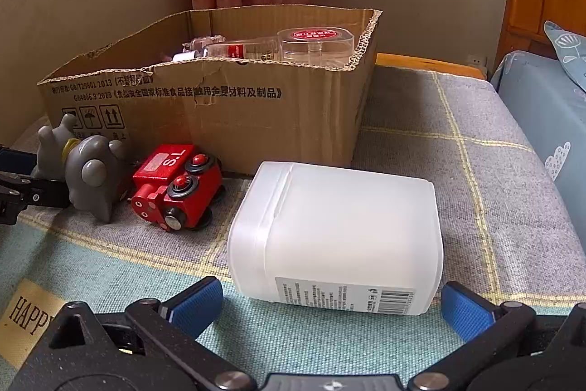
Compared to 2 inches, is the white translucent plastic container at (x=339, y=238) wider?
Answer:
Yes
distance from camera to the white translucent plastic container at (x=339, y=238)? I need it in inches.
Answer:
It's about 5.0 inches away.
